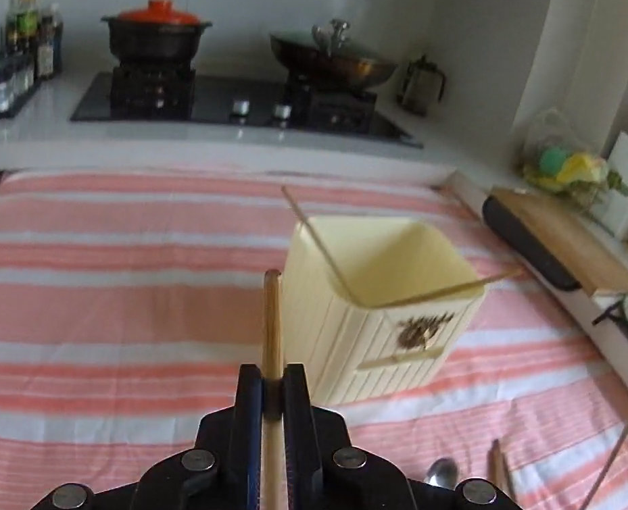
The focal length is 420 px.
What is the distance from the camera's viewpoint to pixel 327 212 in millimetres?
679

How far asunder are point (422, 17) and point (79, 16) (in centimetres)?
106.9

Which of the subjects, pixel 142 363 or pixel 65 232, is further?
pixel 65 232

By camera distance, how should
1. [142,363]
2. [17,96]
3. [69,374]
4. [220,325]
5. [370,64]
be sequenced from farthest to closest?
[370,64] > [17,96] > [220,325] > [142,363] > [69,374]

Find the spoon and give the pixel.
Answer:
[441,476]

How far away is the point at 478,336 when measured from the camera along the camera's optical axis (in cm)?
50.3

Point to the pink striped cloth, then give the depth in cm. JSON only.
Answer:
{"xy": [109, 297], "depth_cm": 40.5}

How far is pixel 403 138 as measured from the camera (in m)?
0.936

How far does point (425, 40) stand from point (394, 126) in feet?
1.683

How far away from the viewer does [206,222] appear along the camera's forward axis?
22.36 inches

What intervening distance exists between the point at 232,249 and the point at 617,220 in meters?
0.967

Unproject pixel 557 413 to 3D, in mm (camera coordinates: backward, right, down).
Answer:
(-424, 304, 187)

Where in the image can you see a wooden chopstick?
(272, 324)

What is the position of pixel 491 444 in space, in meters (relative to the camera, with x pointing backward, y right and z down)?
(-0.371, 0.187, 0.191)

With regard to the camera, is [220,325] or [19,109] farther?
[19,109]

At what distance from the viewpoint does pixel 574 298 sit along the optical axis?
23.26 inches

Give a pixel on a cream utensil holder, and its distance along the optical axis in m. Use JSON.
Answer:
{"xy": [380, 317], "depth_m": 0.311}

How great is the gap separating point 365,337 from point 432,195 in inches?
24.04

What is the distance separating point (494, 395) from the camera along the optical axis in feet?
1.399

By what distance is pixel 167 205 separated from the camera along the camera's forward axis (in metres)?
0.583

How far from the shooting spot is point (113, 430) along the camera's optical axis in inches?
11.36
